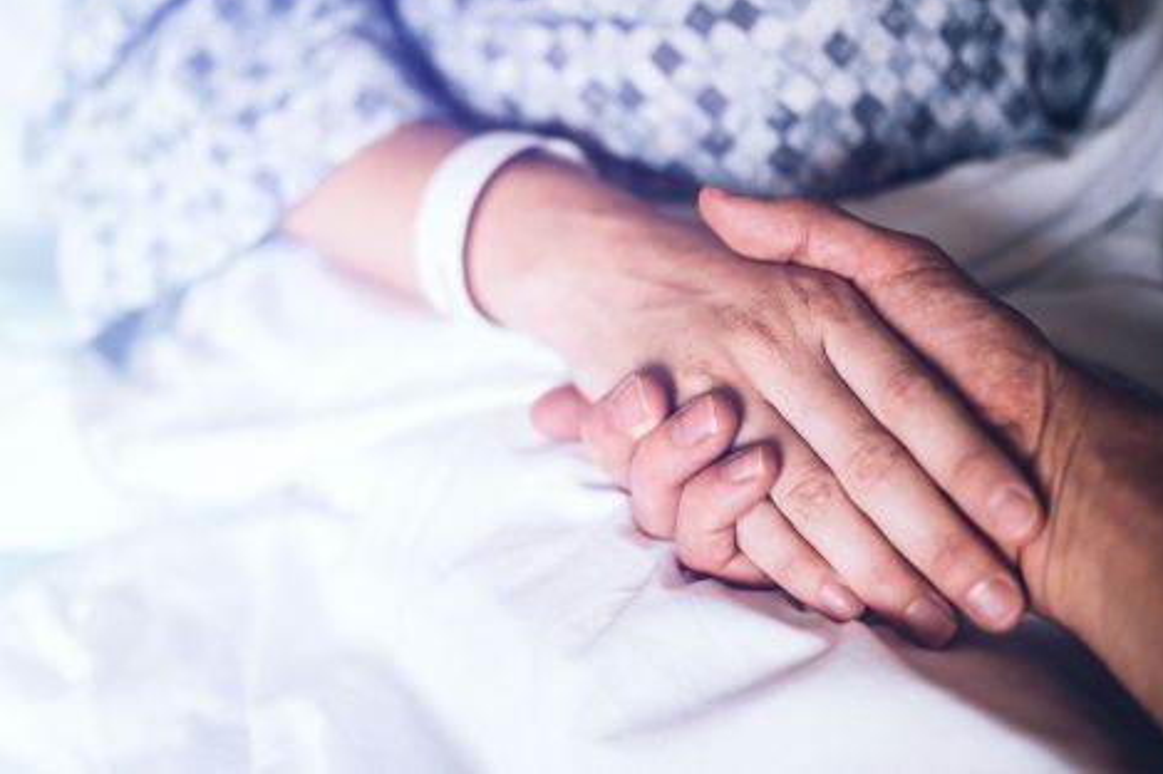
**Question:** Camera distance of the hospital wristband in metres? Format: JSON
**Answer:** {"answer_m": 0.387}

